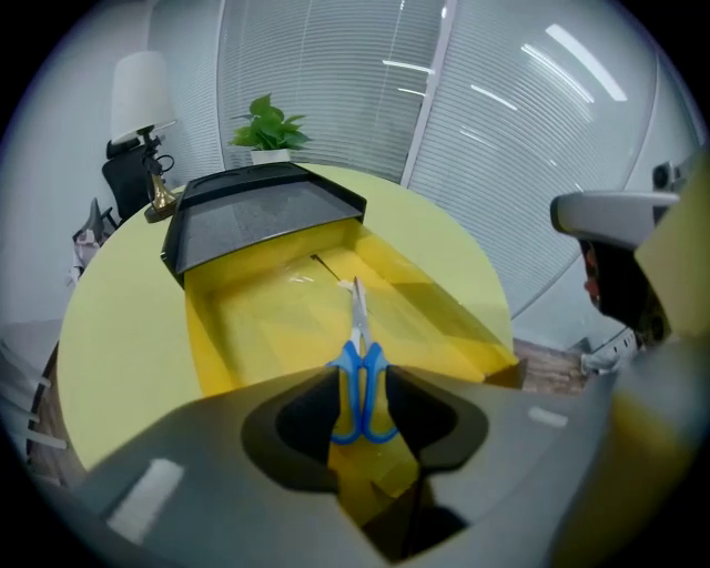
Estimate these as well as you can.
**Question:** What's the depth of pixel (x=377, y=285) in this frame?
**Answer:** I'd say 19.6 centimeters.

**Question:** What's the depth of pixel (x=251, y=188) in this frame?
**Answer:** I'd say 20.9 centimeters.

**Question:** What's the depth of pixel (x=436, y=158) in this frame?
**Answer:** I'd say 55.5 centimeters.

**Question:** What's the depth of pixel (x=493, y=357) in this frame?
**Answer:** I'd say 12.7 centimeters.

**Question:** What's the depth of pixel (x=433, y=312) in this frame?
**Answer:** I'd say 16.8 centimeters.

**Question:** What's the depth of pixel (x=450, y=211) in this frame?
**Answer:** I'd say 68.9 centimeters.

